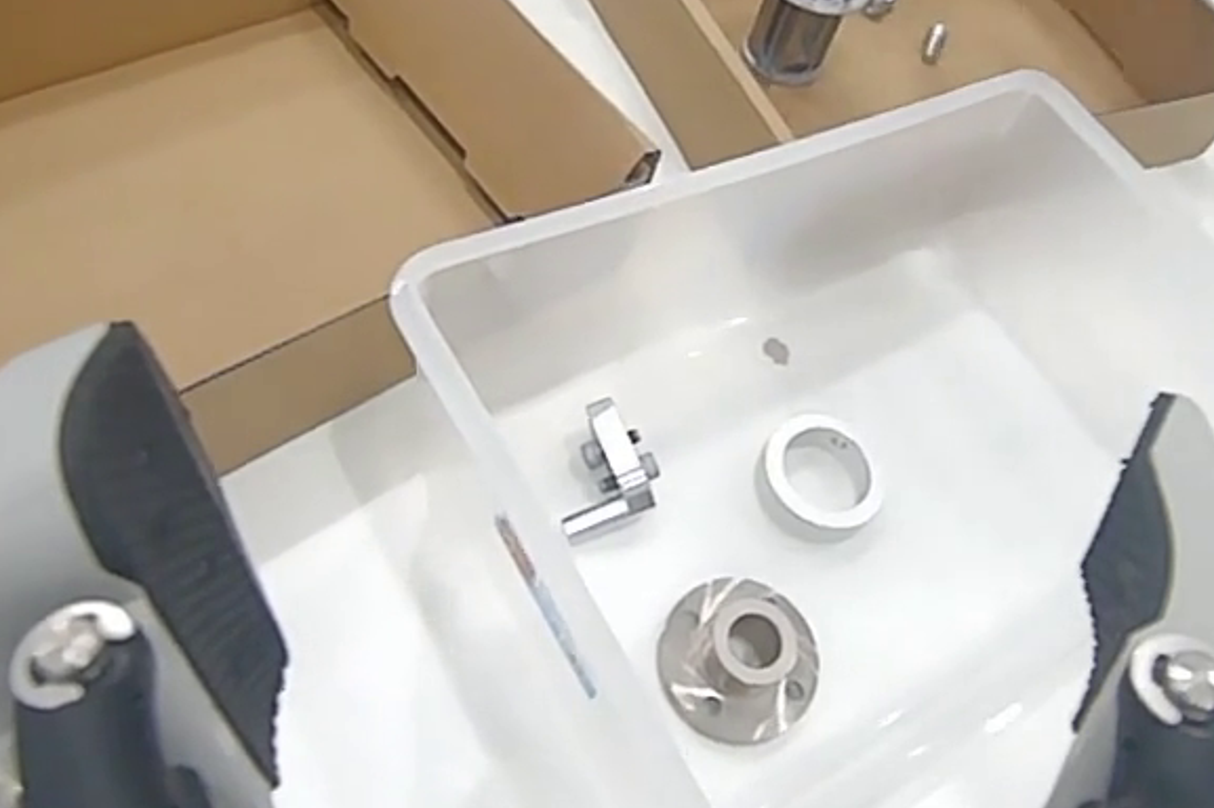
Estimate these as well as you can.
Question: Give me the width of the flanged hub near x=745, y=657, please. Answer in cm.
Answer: 5.8 cm

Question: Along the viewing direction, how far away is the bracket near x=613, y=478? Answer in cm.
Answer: 36.9 cm

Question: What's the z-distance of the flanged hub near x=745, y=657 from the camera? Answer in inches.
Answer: 13.7 in

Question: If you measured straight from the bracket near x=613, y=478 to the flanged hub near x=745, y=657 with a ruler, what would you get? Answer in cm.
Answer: 7.8 cm

